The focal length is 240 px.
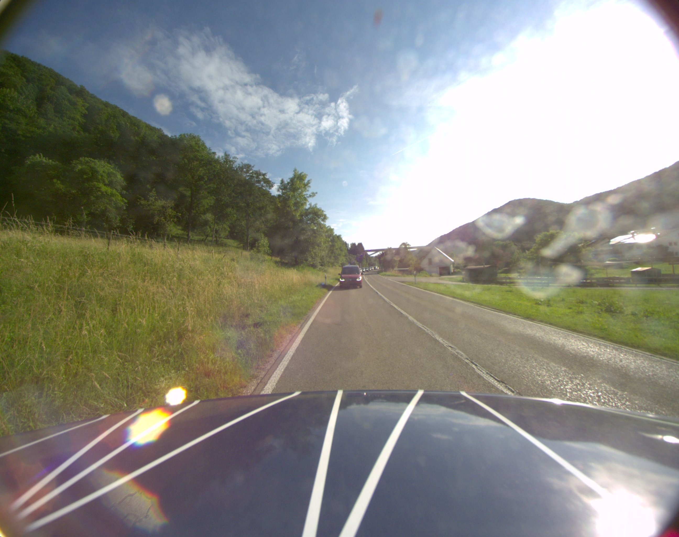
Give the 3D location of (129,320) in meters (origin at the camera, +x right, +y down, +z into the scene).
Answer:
(-4.69, 1.09, 5.30)

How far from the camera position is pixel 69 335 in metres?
4.38

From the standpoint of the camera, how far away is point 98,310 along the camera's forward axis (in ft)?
17.5

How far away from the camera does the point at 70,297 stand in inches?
207

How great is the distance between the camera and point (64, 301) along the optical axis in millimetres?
5017

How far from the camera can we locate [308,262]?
32.1 meters

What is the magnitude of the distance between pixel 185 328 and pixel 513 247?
308 feet

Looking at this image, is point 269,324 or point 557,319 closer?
point 269,324

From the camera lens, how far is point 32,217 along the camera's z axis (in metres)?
31.0

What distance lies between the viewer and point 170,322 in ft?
18.8

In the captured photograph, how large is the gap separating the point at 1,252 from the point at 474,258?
247 ft

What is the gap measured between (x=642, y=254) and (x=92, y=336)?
340 ft

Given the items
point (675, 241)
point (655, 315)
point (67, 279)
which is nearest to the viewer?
point (67, 279)

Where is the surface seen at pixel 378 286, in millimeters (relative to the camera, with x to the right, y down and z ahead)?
(3263, 1272, 20407)

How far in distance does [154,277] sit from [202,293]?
1.64m

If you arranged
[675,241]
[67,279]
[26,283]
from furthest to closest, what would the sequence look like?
1. [675,241]
2. [67,279]
3. [26,283]

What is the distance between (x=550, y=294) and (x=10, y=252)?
24.0 m

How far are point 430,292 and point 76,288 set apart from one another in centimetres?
1477

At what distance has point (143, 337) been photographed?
465 cm

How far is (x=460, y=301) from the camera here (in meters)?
10.7

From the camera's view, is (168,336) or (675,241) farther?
(675,241)

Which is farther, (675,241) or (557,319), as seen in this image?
(675,241)

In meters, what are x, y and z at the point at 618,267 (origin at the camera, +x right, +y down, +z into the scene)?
(63.68, -0.76, 54.66)
